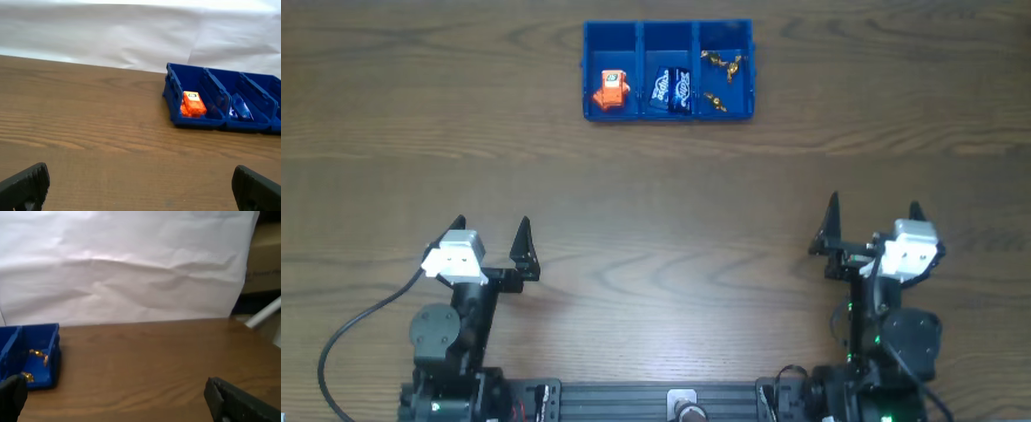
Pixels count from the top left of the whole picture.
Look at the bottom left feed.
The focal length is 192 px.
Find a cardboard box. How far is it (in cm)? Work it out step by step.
Location: (277, 254)
Endpoints: (273, 223), (273, 289)
Span in pixels = 289 − 223 = 66 px
True span ≈ 23.5 cm
Distance = focal length × true span / span in pixels = 192 × 23.5 / 66 = 68.4 cm
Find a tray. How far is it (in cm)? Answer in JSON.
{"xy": [45, 337], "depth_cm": 51.2}
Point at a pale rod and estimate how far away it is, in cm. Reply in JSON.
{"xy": [277, 304], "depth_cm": 69.6}
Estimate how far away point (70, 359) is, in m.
0.490
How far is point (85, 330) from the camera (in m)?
0.607
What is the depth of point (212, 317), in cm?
68.8
